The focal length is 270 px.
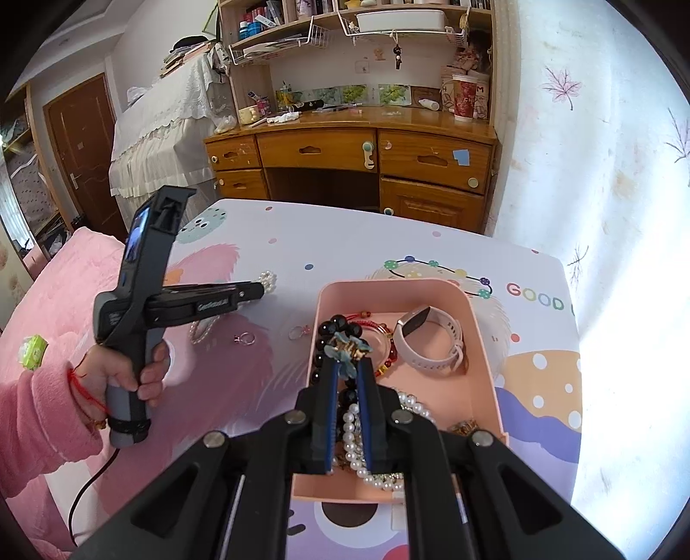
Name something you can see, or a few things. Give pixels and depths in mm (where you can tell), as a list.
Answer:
- pink sleeve [40,414]
- blue flower clip [347,345]
- pink tray [483,345]
- watch [431,340]: 232 mm

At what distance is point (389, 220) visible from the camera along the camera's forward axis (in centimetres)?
37.7

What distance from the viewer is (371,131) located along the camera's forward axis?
0.665 metres

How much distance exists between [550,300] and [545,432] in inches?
6.47

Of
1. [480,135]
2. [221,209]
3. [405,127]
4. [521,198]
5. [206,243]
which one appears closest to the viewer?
[521,198]

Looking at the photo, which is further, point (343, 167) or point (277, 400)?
point (343, 167)

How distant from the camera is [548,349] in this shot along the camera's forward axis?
0.207 meters

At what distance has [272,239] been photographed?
0.373 m

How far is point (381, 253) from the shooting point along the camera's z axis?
32.7 cm

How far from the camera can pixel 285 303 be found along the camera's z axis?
0.283 m

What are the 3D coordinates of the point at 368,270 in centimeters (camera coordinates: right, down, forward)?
(2.6, -3.1, 30.7)

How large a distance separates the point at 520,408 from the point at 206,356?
11.98 inches

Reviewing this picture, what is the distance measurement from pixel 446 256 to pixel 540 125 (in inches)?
10.02

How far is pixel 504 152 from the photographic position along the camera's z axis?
1.489 ft

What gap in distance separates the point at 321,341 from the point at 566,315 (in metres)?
0.278

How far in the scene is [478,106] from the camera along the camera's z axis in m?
0.715

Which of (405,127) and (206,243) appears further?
(405,127)

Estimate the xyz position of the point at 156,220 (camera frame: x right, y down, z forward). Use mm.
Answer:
(-136, -55, 147)
